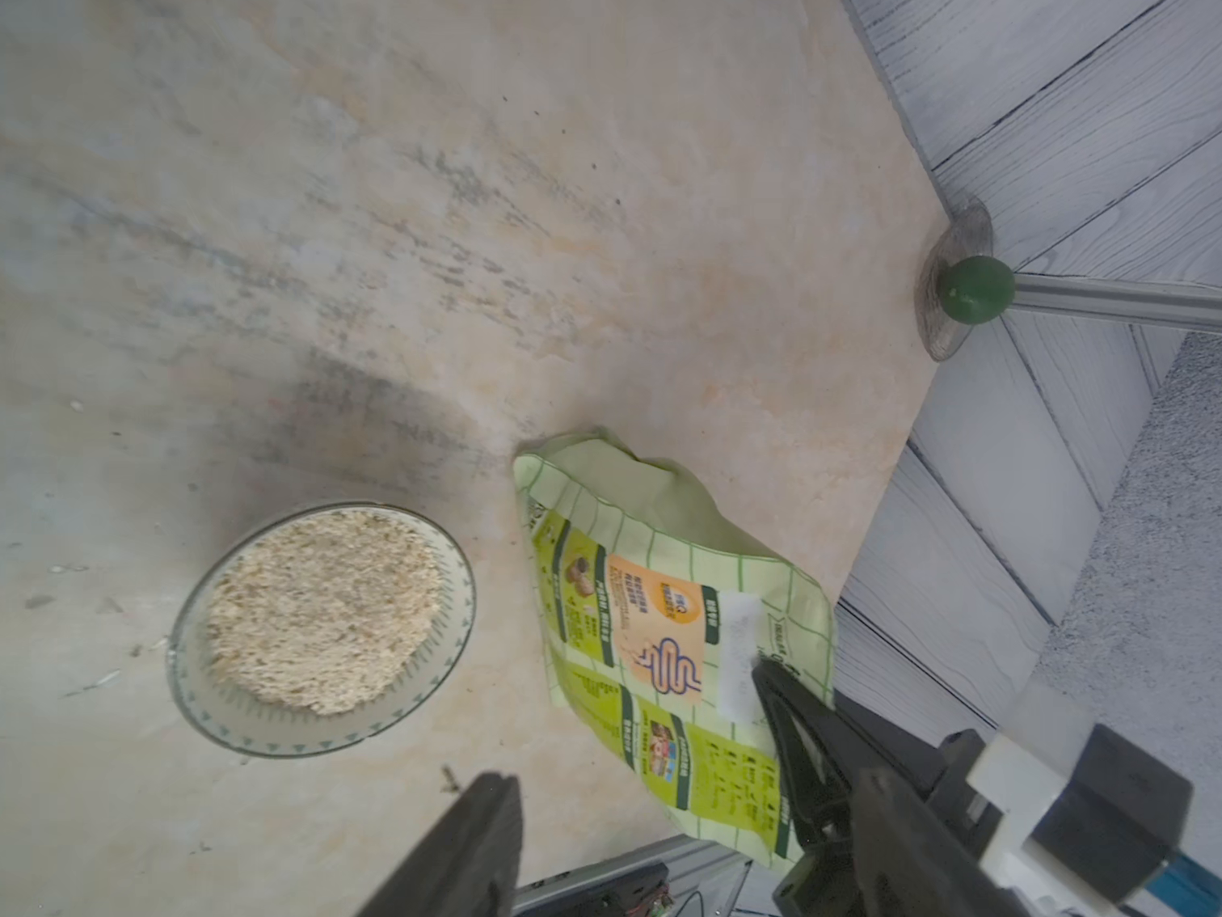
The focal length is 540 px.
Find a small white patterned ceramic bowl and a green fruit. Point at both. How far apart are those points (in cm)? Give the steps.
Small white patterned ceramic bowl: at (261, 728), depth ≈ 23.8 cm
Green fruit: at (978, 280), depth ≈ 55.6 cm
Difference across the image ≈ 57.6 cm
Depth difference = 55.6 − 23.8 = 31.8 cm
Total distance = √(difference across the image² + depth difference²) = √(57.6² + 31.8²) = 65.8 cm
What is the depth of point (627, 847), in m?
0.558
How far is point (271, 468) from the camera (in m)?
0.255
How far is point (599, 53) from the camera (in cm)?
29.4
